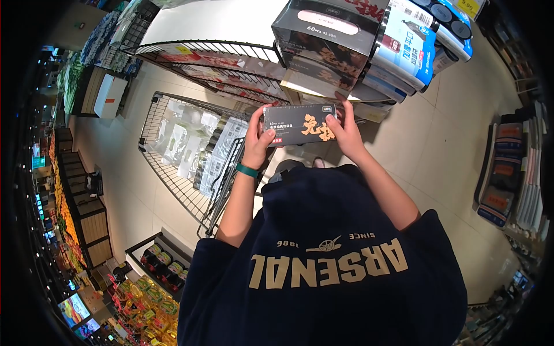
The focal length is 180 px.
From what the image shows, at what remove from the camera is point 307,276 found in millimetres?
193

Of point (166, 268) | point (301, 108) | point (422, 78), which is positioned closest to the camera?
point (422, 78)

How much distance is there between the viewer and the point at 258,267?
0.717 ft

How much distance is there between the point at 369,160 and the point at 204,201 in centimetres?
71.1

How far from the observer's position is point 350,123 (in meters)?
0.36

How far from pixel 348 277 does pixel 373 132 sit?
4.178 ft

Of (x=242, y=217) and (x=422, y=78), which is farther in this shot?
(x=242, y=217)

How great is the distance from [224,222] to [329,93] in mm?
380

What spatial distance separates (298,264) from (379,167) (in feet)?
0.93

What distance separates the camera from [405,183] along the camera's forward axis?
121.9cm

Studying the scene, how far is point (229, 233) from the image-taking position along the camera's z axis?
14.41 inches

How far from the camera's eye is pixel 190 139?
0.75 m

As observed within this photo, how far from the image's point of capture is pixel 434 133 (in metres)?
1.09

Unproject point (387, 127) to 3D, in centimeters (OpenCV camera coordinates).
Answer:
(82.0, -37.2, 120.2)

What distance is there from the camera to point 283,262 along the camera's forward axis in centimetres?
21.8

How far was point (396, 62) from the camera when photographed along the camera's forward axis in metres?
0.20

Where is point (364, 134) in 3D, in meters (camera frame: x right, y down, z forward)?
(0.598, -0.293, 1.201)

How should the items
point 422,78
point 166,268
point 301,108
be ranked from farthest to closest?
point 166,268, point 301,108, point 422,78

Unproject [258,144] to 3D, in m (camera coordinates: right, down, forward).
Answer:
(-0.052, -0.060, 0.354)

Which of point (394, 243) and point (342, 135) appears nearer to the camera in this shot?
point (394, 243)

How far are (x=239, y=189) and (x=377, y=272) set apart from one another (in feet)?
1.04

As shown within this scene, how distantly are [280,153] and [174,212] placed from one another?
1176 millimetres

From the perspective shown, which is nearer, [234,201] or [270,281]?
[270,281]
